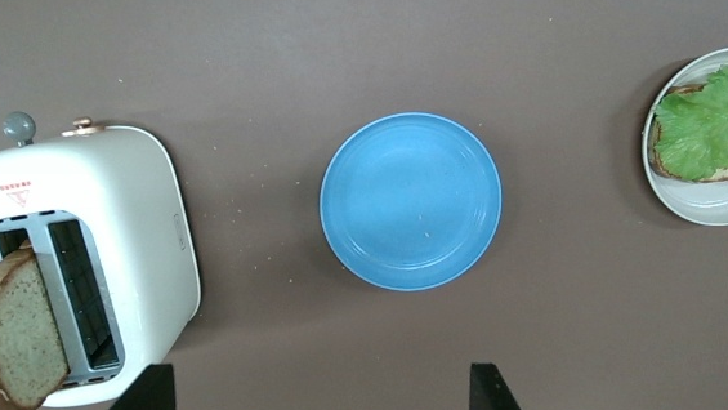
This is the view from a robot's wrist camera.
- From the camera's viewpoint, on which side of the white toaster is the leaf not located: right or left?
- left
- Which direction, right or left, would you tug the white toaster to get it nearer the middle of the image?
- right
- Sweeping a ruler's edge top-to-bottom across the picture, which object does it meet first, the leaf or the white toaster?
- the leaf
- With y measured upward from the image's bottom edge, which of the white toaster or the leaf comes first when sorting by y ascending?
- the white toaster
